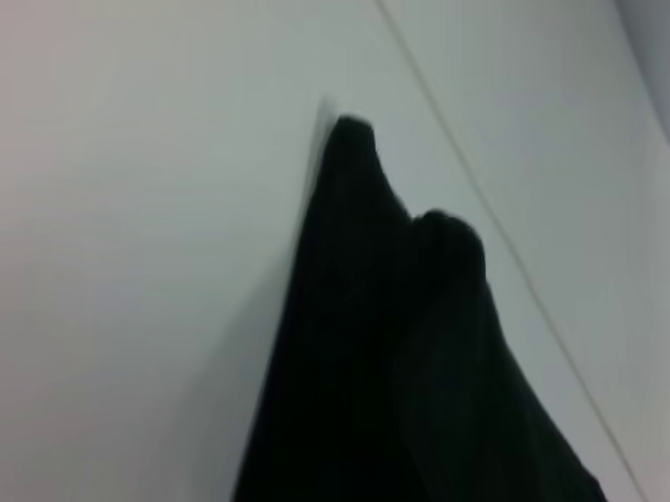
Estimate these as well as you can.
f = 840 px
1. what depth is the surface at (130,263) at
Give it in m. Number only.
0.172
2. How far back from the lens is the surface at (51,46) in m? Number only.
0.168
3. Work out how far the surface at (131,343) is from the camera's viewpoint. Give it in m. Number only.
0.167
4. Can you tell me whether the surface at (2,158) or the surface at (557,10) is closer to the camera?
surface at (2,158)
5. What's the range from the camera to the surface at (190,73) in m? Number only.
0.207
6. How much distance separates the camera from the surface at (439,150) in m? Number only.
0.346
